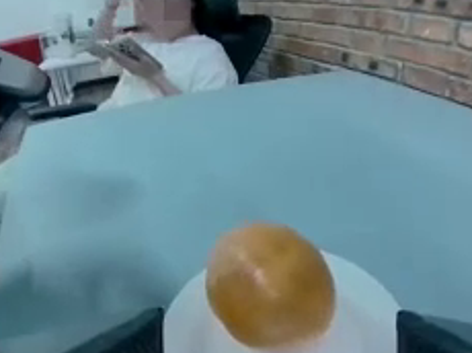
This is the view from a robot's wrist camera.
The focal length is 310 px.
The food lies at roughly 5 in from the camera.
